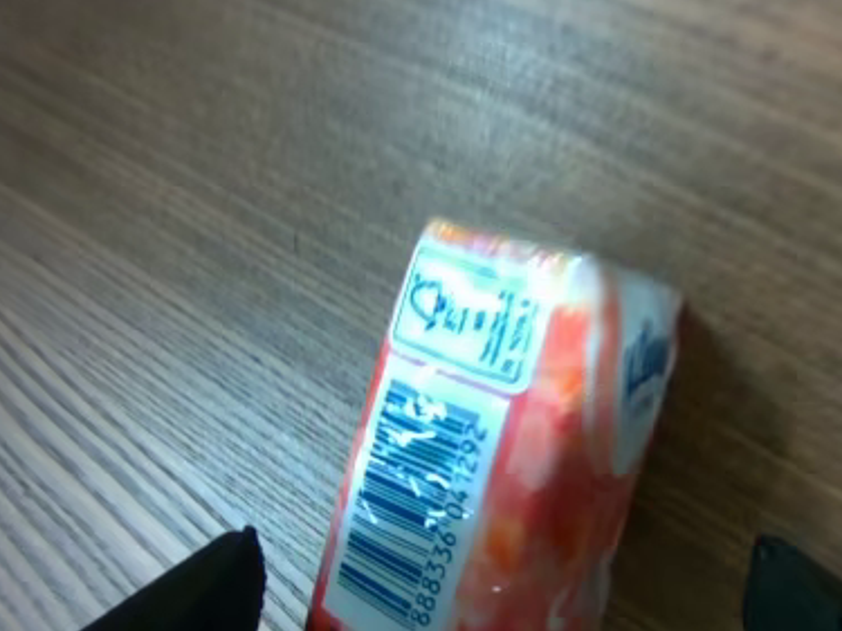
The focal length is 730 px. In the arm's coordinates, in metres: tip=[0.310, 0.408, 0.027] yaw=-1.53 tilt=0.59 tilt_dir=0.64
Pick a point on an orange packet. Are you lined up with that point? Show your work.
Orange packet: pixel (492, 427)
Going straight down, the gripper lands at: (501, 568)
Gap right in the image ≈ 0.006 m
Gap up in the image ≈ 0.021 m
Image right, in the arm's axes = (cos(yaw), sin(yaw)) = (cos(-1.53), sin(-1.53)) = (0.041, -0.999)
Image up, in the arm's axes = (-sin(yaw), cos(yaw)) = (0.999, 0.041)
Move = gap right · image right + gap up · image up = 0.006 · (0.041, -0.999) + 0.021 · (0.999, 0.041) = (0.021, -0.005) m
Goal = tip + move = (0.310, 0.408) + (0.021, -0.005) = (0.331, 0.403) m
Distance to move = √(0.021² + (-0.005)²) = 0.022 m
Lined up (within 0.02 m)? 0.022 ≥ 0.02, so no
